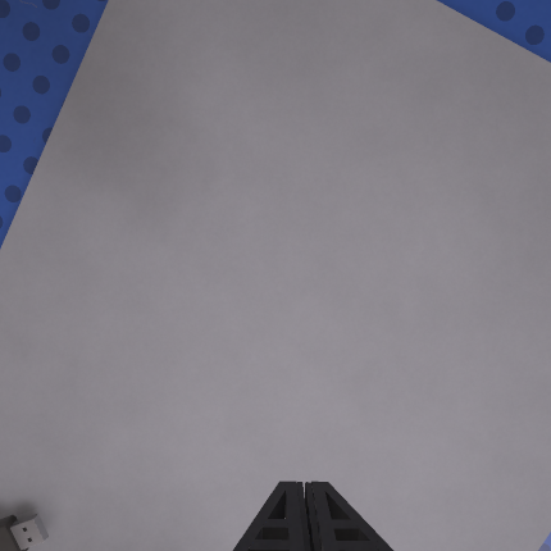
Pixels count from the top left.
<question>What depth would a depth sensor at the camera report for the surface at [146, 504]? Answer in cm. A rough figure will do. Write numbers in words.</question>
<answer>twenty-one centimetres</answer>
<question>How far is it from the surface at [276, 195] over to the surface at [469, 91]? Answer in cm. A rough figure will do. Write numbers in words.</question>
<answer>nine centimetres</answer>
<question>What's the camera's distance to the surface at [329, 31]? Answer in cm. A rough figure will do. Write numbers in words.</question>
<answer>nineteen centimetres</answer>
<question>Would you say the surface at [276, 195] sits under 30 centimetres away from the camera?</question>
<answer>yes</answer>
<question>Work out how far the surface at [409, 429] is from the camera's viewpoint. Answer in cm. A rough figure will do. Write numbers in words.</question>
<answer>twenty centimetres</answer>
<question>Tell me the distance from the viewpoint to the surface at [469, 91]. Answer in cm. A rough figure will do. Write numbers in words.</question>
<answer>nineteen centimetres</answer>
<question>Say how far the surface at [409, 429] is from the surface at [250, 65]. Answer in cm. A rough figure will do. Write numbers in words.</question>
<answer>seventeen centimetres</answer>
